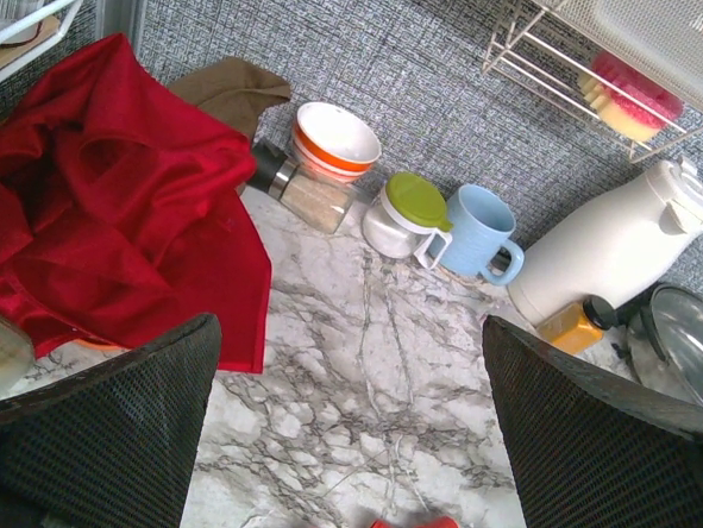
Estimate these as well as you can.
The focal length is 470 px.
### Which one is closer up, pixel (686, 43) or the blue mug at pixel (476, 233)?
pixel (686, 43)

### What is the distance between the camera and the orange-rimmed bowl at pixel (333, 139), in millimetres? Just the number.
607

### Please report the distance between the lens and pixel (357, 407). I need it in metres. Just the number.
0.46

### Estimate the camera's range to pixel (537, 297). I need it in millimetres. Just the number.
629

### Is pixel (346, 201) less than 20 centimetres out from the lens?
no

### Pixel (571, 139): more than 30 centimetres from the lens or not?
yes

